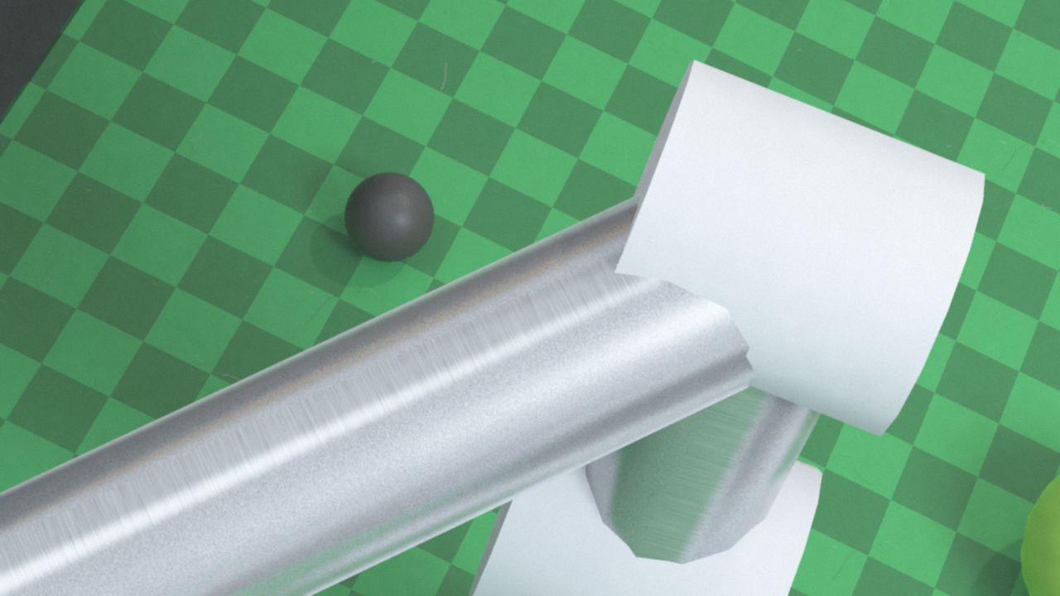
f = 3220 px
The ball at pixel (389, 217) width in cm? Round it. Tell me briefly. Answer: 3 cm
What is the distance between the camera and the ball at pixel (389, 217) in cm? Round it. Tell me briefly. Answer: Estimated at 122 cm.
